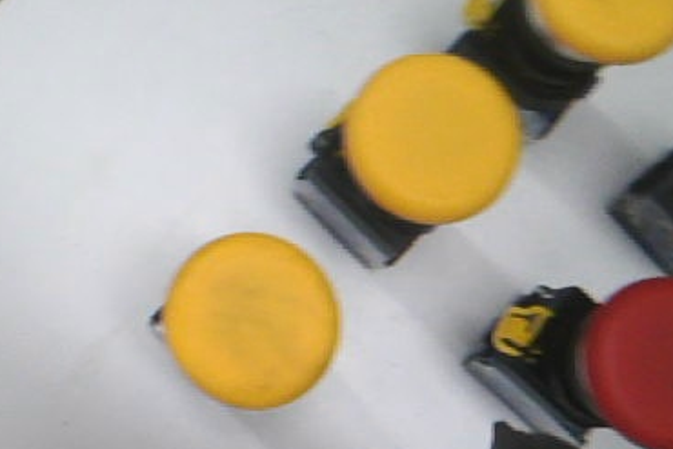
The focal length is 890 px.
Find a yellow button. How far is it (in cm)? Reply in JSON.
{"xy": [250, 311], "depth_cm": 18.8}
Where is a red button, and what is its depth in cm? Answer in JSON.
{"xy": [670, 353], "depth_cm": 19.2}
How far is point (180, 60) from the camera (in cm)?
27.0
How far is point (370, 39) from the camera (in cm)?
27.4
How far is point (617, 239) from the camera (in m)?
0.272
